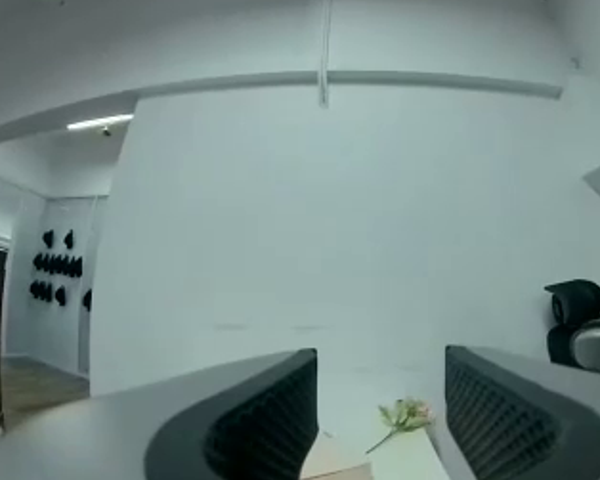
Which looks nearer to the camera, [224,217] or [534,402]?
[534,402]

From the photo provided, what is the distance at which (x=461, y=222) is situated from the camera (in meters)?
1.023

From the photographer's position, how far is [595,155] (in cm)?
89.9

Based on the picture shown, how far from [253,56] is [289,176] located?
0.707 meters

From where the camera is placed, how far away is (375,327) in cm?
103.2

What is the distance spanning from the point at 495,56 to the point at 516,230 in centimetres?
94.0

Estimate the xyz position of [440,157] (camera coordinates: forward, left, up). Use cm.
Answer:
(109.4, -58.6, 35.4)

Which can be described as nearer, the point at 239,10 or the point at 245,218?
the point at 245,218

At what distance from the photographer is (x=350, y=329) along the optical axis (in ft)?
3.456

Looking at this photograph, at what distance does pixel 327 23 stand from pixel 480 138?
101.1 centimetres

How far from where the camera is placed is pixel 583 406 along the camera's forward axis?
46 millimetres

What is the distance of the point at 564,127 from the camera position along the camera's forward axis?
968mm

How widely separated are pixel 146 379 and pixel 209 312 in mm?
444

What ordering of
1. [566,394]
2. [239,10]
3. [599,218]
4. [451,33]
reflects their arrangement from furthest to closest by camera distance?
[239,10] → [451,33] → [599,218] → [566,394]

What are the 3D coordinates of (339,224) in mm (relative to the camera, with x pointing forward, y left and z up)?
(1139, -151, 60)

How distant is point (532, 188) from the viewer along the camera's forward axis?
38.08 inches

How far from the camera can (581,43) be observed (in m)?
0.868

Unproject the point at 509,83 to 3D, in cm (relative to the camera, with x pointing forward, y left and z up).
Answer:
(103.7, -98.8, 78.6)

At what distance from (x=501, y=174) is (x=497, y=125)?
0.880 feet

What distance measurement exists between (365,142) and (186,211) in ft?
2.777

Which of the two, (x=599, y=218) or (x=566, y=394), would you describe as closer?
(x=566, y=394)

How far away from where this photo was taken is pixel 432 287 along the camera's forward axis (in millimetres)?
1005

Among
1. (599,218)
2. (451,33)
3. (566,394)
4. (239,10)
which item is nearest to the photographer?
(566,394)
